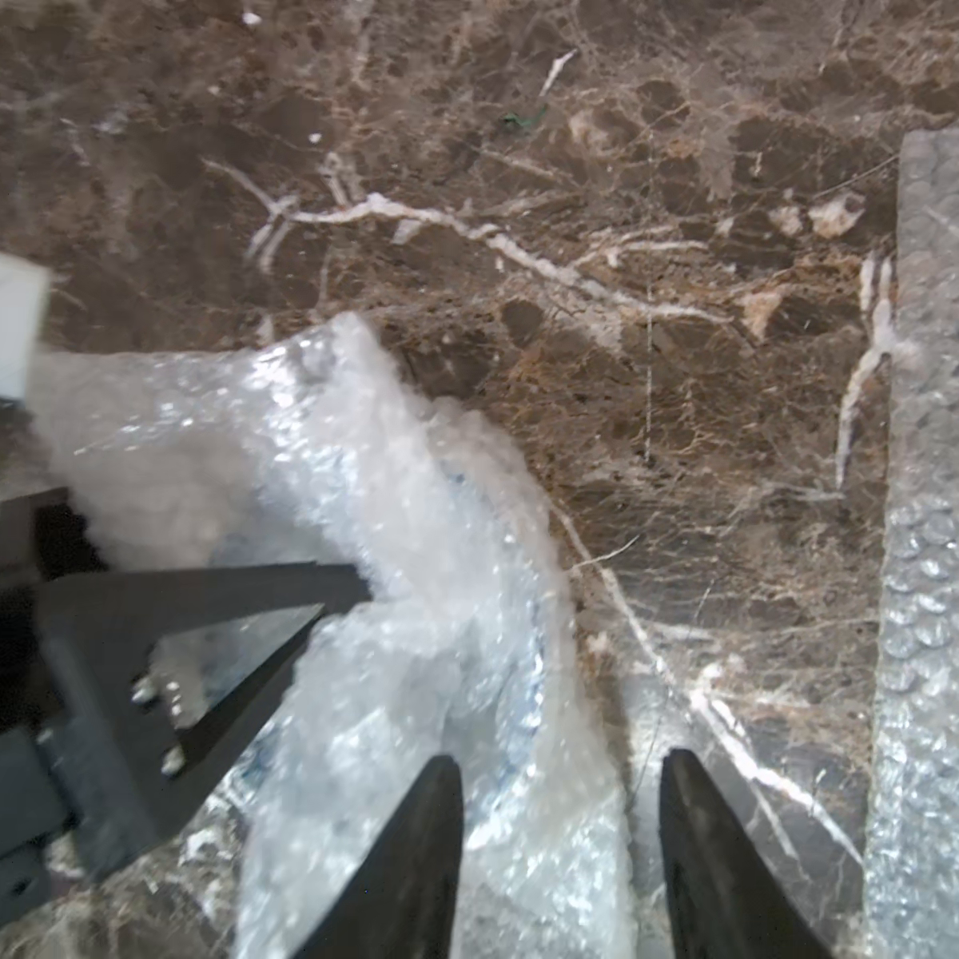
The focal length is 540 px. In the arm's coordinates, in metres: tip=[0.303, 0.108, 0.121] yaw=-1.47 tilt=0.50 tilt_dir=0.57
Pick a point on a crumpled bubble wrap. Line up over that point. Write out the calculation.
Crumpled bubble wrap: pixel (393, 514)
Where the gripper would land: (633, 618)
Gap right in the image ≈ -0.068 m
Gap up in the image ≈ 0.038 m
Image right, in the arm's axes = (cos(yaw), sin(yaw)) = (cos(-1.47), sin(-1.47)) = (0.101, -0.995)
Image up, in the arm's axes = (-sin(yaw), cos(yaw)) = (0.995, 0.101)
Move = gap right × image right + gap up × image up = -0.068 × (0.101, -0.995) + 0.038 × (0.995, 0.101) = (0.031, 0.071) m
Goal = tip + move = (0.303, 0.108) + (0.031, 0.071) = (0.334, 0.179) m
Distance to move = √(0.031² + 0.071²) = 0.077 m
Lined up before the move (within 0.02 m)? 0.077 ≥ 0.02, so no
